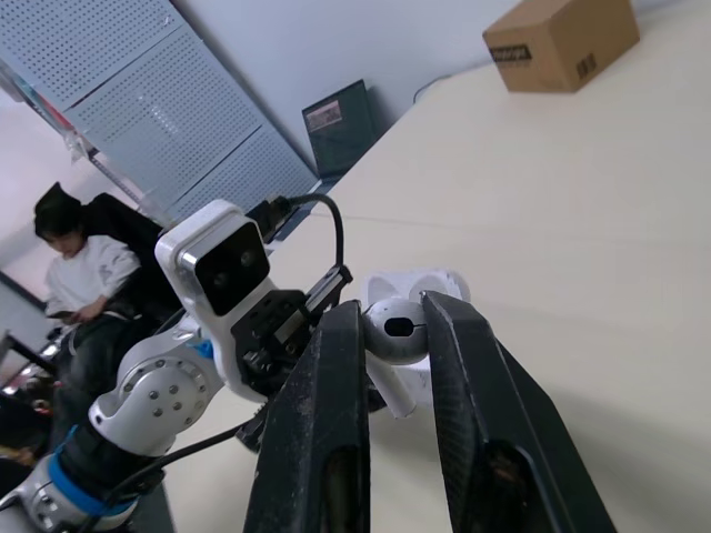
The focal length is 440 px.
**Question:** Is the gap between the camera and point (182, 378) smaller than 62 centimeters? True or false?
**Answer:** True.

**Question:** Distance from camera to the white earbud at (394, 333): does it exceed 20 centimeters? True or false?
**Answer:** False.

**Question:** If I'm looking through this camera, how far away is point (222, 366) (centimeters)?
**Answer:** Roughly 22.7 centimeters.

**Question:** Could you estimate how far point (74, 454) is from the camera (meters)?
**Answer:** Around 0.260 meters.

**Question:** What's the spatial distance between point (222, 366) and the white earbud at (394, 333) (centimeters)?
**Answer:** About 15.7 centimeters, straight-line.

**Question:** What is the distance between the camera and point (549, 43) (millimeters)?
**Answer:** The depth is 495 millimeters.

